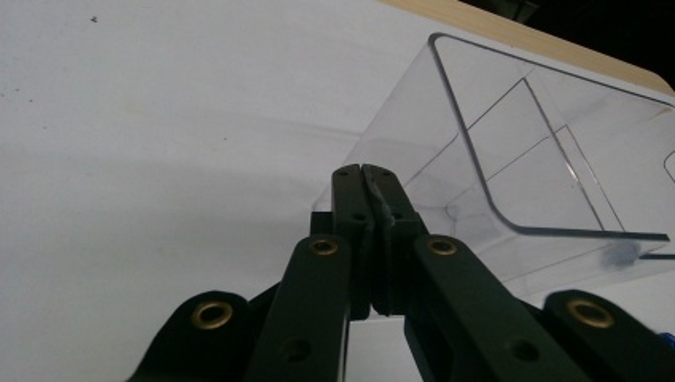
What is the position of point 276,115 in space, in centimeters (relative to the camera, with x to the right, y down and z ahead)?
(-3.4, -4.2, 19.5)

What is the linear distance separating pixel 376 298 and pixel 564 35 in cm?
144.8

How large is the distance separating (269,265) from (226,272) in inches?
0.73

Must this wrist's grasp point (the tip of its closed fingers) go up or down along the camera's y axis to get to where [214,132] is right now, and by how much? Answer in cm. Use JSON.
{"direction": "up", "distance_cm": 3.6}

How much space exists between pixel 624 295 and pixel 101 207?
0.31 metres

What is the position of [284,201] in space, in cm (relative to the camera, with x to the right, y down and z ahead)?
(-2.6, 0.5, 17.1)

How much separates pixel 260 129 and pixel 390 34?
6.22 inches

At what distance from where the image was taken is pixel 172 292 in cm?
13.3

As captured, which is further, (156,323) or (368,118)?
(368,118)

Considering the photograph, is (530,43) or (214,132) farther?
(530,43)

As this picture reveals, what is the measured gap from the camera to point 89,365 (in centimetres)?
11.4

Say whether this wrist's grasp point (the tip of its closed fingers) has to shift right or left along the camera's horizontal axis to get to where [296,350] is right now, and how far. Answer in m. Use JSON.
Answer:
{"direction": "left", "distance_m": 0.017}

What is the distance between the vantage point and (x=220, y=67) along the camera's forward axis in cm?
19.7

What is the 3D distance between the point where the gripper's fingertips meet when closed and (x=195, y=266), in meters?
0.08

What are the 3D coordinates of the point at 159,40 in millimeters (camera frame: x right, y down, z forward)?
(-98, -83, 190)

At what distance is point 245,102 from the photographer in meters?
0.19

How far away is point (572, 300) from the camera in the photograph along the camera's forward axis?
0.06 meters

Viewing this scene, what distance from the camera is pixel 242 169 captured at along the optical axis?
6.72 inches

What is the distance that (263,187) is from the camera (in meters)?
0.17

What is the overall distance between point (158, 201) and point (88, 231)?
27 mm

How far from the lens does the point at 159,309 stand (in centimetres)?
12.9

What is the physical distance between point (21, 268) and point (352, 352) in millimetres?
127

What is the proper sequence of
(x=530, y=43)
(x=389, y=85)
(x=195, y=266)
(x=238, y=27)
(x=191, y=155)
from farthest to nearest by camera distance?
(x=530, y=43)
(x=389, y=85)
(x=238, y=27)
(x=191, y=155)
(x=195, y=266)

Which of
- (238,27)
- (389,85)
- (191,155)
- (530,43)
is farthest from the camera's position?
(530,43)

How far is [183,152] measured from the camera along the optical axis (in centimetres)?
16.3

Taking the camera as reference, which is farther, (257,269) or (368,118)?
(368,118)

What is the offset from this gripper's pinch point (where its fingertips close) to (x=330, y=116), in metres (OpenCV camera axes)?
(-0.014, -0.051, 0.098)
